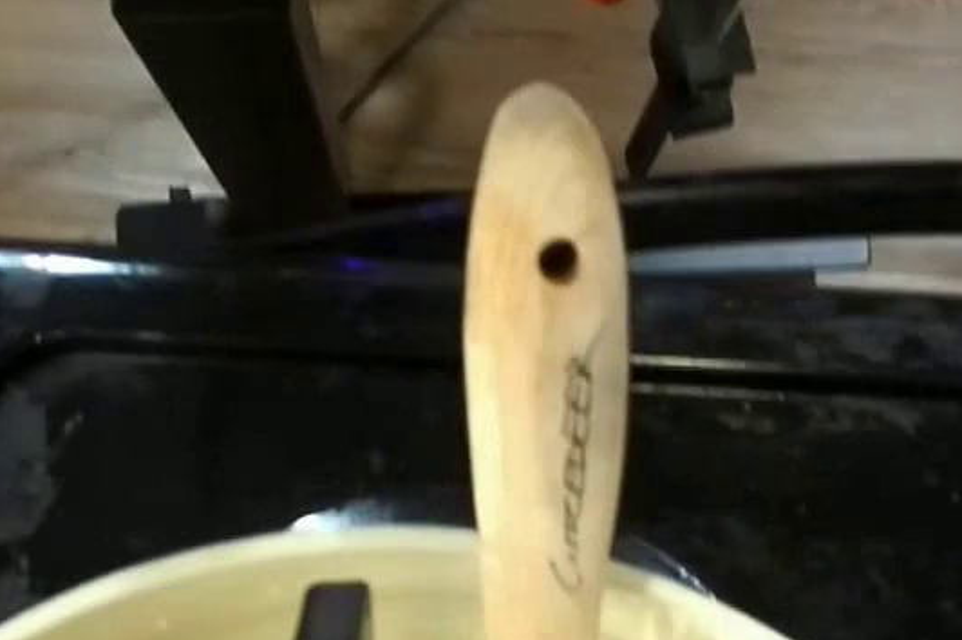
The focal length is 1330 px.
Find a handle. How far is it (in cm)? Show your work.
Location: (545, 310)
Opposite edges: (472, 480), (619, 480)
Size in the image = 619 - 472 = 147 px
True size ≈ 2.0 cm
Depth = focal length · true size / size in the image = 1330 · 2.0 / 147 = 18.1 cm
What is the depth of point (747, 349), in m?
0.332
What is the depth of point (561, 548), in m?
0.180
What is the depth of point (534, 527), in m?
0.179
